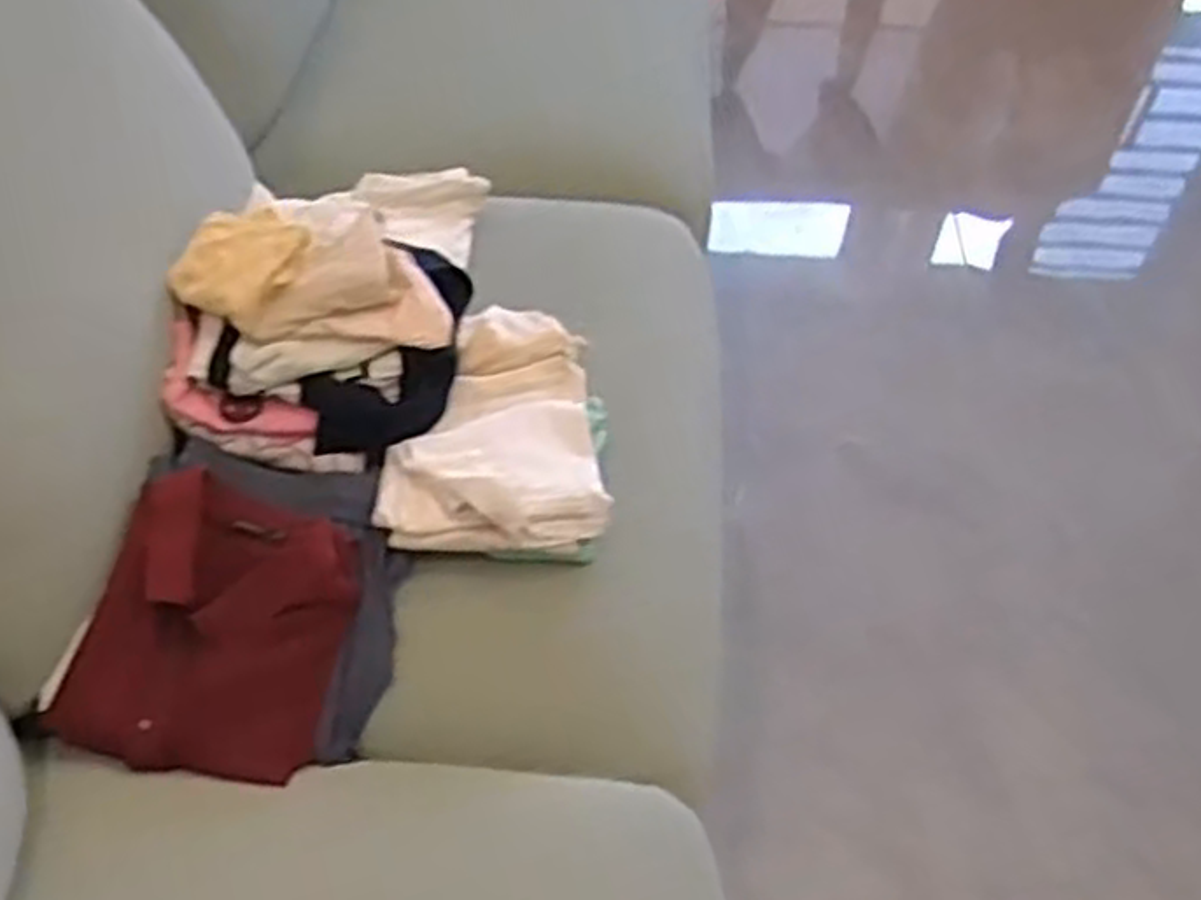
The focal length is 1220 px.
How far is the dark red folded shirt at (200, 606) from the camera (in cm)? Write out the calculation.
Edge pixels: (250, 498), (138, 770)
Physical span ≈ 24.7 cm
Span in the image = sqrt((250 - 138)^2 + (770 - 498)^2) = 294 px
Depth = focal length * physical span / span in the image = 1220 * 24.7 / 294 = 102.5 cm
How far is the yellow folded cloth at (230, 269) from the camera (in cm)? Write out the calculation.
Edge pixels: (272, 207), (202, 311)
Physical span ≈ 11.5 cm
Span in the image = sqrt((272 - 202)^2 + (311 - 207)^2) = 125 px
Depth = focal length * physical span / span in the image = 1220 * 11.5 / 125 = 112.2 cm
